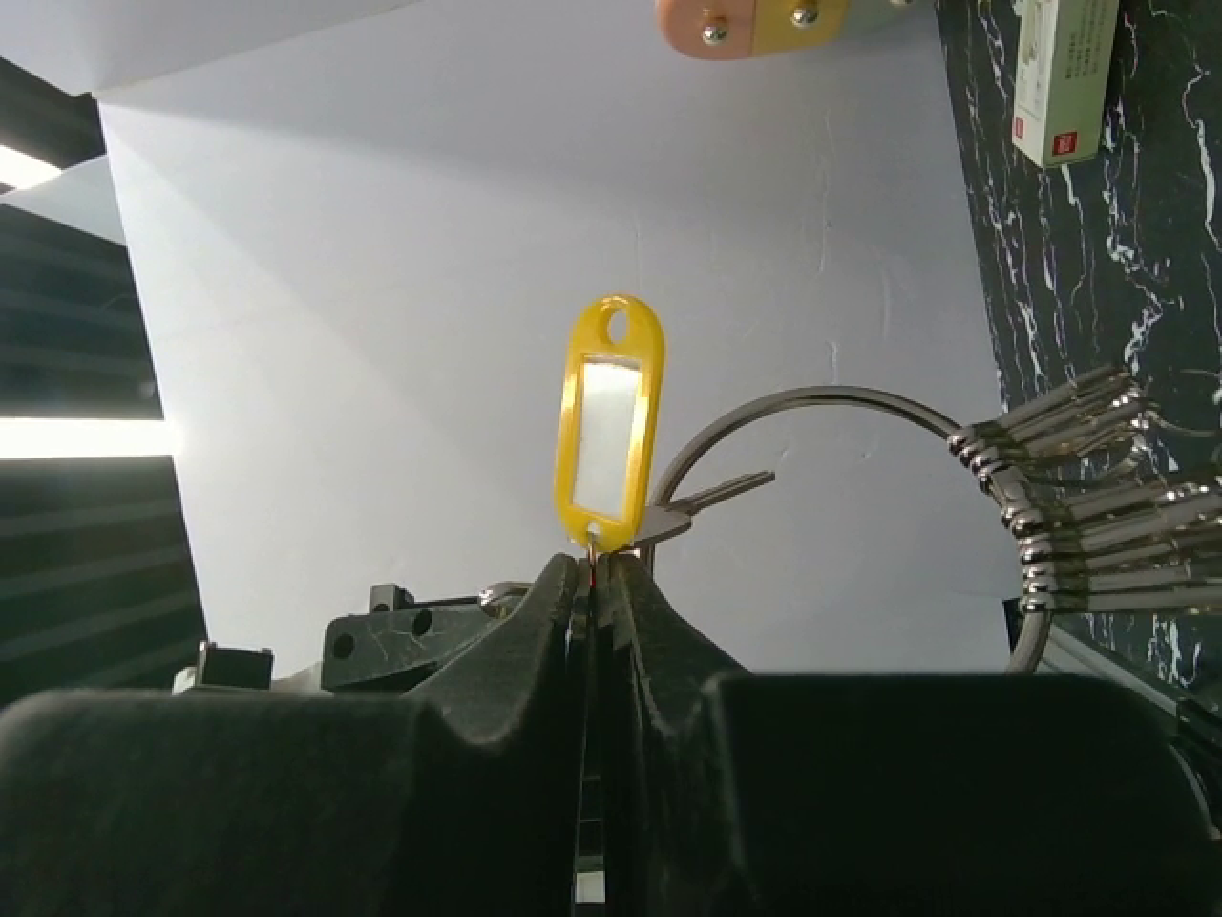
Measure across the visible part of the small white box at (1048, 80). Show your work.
True span ≈ 5.1 cm
Endpoints: (1017, 77), (1106, 86)
Apparent span = sqrt((1106 - 1017)^2 + (86 - 77)^2) = 89 px
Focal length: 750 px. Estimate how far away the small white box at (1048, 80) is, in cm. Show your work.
Distance = focal length * true span / apparent span = 750 * 5.1 / 89 = 43.0 cm
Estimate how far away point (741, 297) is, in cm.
77.9
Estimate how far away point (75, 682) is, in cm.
212.8
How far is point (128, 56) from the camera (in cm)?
81.5
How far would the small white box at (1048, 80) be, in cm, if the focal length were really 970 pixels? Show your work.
Distance = focal length * true span / apparent span = 970 * 5.1 / 89 = 55.6 cm
